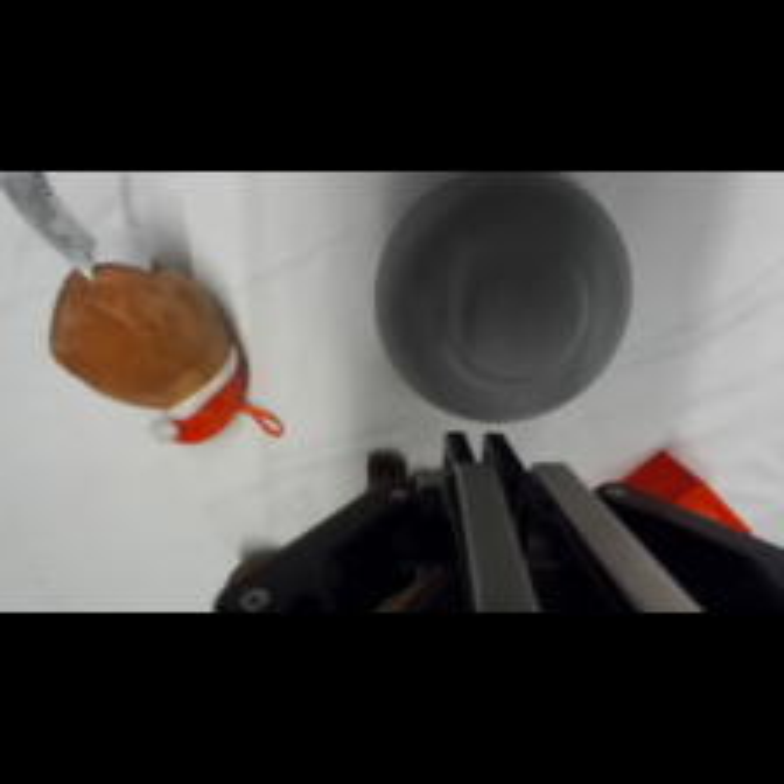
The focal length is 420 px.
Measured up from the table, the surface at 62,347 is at 81 mm.
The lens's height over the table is 314 mm.
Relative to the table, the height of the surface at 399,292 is 46 mm.
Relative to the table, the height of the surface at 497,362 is 59 mm.
